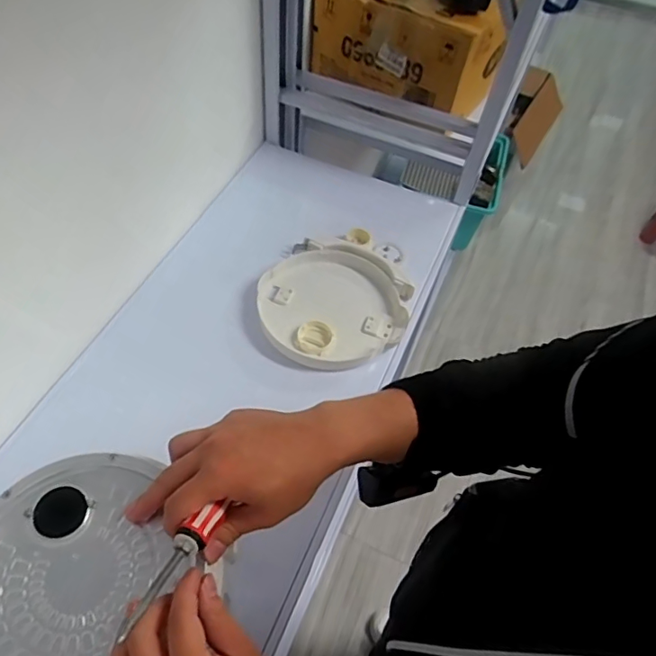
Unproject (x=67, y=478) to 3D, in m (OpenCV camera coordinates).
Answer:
(-0.218, 0.125, 0.427)

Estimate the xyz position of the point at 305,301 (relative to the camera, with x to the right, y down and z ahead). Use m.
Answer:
(-0.035, -0.040, 0.801)

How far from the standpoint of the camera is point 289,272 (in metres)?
0.829

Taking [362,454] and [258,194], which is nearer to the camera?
[362,454]

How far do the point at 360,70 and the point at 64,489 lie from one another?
3.296ft

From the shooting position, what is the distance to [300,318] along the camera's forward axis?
78.2 cm

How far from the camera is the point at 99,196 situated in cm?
79.5

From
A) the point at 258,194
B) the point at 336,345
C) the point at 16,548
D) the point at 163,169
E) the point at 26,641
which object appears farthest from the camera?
the point at 258,194

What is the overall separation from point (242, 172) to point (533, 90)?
78.89 inches

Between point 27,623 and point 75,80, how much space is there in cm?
66.2

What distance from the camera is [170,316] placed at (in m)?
0.856

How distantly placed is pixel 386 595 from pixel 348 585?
4.50 inches

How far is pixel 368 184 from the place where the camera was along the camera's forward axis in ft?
3.265

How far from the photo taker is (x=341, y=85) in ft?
3.391

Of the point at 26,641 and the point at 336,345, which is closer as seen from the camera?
the point at 26,641

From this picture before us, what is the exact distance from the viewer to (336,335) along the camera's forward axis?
0.763 m

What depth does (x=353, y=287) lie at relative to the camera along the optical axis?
0.834 meters

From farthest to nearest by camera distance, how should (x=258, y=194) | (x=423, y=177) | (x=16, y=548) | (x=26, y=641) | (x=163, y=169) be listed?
(x=423, y=177), (x=258, y=194), (x=163, y=169), (x=16, y=548), (x=26, y=641)

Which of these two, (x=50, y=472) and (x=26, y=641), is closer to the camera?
(x=26, y=641)

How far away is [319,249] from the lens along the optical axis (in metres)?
0.845

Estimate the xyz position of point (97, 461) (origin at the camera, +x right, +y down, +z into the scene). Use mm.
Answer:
(-195, 113, 433)

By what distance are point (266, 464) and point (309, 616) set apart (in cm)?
116.3

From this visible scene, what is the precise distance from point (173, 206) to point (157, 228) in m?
0.045
